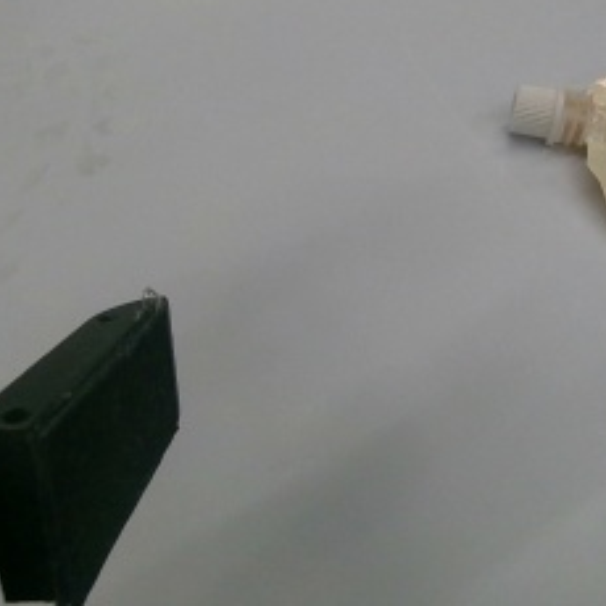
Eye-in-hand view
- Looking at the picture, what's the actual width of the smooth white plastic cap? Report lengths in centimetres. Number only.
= 1.7
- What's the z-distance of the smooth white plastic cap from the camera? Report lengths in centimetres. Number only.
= 20.2
